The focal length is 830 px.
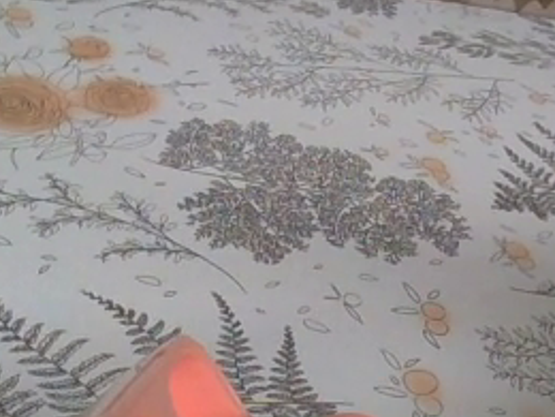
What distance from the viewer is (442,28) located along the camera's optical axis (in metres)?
0.498

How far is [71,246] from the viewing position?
0.297 metres

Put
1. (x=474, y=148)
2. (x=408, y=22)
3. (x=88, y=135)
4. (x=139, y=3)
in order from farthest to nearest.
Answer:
(x=408, y=22), (x=139, y=3), (x=474, y=148), (x=88, y=135)

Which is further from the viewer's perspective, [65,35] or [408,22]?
[408,22]

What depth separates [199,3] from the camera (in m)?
0.455

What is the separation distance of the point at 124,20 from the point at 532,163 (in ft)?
0.689

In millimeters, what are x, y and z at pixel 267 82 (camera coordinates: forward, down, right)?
(409, -59, -4)

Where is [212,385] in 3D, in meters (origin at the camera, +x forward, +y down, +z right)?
(0.099, 0.021, -0.008)

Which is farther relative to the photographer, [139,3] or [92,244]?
[139,3]

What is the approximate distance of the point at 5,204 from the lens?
0.308 metres

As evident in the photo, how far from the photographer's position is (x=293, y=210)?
13.31 inches

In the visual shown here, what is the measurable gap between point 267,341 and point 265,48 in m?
0.197

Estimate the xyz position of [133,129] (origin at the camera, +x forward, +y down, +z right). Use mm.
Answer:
(359, -32, -59)

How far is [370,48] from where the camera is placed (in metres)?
0.459

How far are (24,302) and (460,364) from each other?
5.86 inches

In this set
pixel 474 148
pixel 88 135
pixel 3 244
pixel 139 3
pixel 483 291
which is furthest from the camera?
pixel 139 3

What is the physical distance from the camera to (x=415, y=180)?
372mm

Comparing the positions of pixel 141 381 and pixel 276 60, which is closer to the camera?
pixel 141 381

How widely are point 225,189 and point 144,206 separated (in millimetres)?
35

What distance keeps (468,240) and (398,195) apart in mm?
37

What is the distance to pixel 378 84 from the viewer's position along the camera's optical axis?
1.413 feet

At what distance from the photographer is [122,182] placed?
0.330 m

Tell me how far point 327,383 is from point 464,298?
7.7 centimetres
